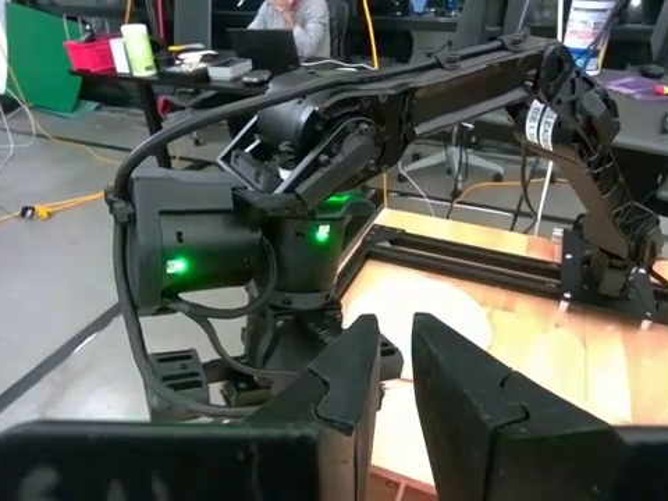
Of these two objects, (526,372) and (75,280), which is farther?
(75,280)

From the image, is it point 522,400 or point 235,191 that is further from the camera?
point 235,191

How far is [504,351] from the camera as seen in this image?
1.863ft

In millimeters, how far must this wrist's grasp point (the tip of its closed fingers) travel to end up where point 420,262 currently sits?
619

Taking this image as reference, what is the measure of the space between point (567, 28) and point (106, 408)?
5.778ft

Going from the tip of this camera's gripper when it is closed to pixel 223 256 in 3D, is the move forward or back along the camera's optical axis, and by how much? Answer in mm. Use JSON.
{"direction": "forward", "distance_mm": 140}

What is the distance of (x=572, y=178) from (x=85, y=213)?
8.848 feet

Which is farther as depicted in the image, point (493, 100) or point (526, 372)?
point (526, 372)

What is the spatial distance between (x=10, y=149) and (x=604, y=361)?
4.092 meters

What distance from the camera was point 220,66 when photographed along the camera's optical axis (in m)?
2.063

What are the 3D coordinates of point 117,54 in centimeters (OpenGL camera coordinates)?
(-102.1, 92.5, -218.2)

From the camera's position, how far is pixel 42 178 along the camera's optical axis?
3.001 metres

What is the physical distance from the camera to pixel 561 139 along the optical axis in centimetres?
39.1

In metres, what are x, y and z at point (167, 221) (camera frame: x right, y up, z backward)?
(-0.085, 0.015, -0.235)

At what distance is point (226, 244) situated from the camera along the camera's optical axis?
0.248 m

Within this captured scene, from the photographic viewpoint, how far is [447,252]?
0.732 meters

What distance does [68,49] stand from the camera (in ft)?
7.367

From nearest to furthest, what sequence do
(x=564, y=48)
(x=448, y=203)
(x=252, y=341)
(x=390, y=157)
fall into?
(x=390, y=157) → (x=252, y=341) → (x=564, y=48) → (x=448, y=203)

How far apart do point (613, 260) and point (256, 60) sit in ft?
6.349

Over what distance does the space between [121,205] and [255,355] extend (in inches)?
5.11

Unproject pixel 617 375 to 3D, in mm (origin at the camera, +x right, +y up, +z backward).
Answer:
(345, -152, -527)

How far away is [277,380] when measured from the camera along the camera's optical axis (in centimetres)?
29.7

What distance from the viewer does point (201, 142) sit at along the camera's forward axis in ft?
11.251

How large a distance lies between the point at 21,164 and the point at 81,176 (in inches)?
21.09

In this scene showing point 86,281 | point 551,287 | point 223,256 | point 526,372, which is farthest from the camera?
point 86,281

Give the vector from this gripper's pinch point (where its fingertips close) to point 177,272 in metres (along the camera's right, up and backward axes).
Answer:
(-0.097, 0.009, -0.130)

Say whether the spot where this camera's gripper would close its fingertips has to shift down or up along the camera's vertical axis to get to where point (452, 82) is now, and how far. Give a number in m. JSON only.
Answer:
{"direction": "up", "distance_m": 0.131}
